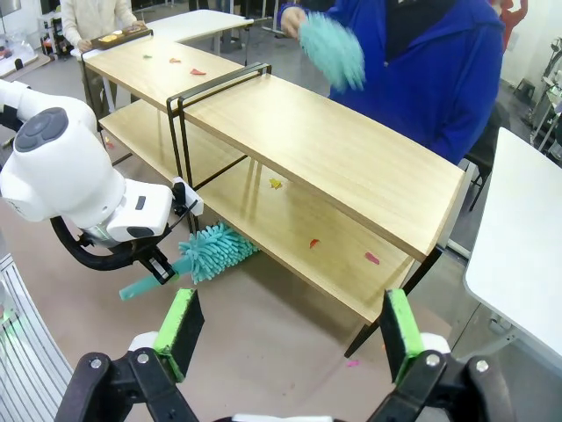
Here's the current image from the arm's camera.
The spot at <84, 398> has a depth from the camera of 6.7 cm.
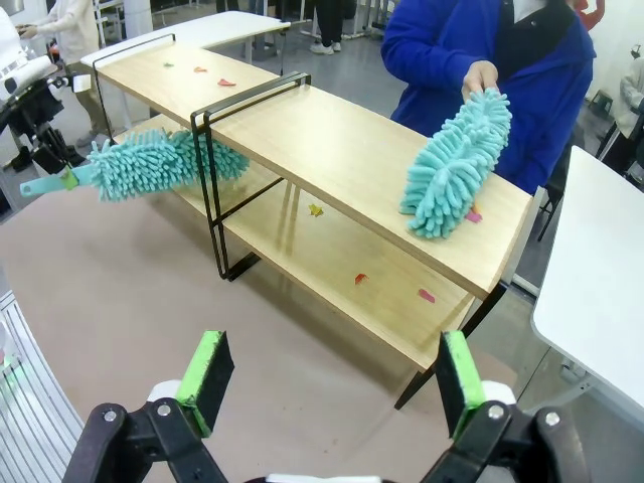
The spot at <13, 242> has a depth from the camera of 69.5 cm.
